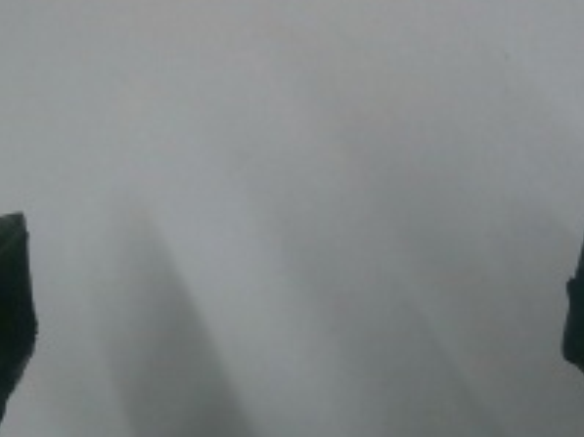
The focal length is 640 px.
what depth is the spot at (473,288) at
Measure in mm.
139 millimetres

what depth is the spot at (83,280) at
Measure in mm.
143 millimetres

what depth is the spot at (118,291) at
Measure in mm.
141 millimetres

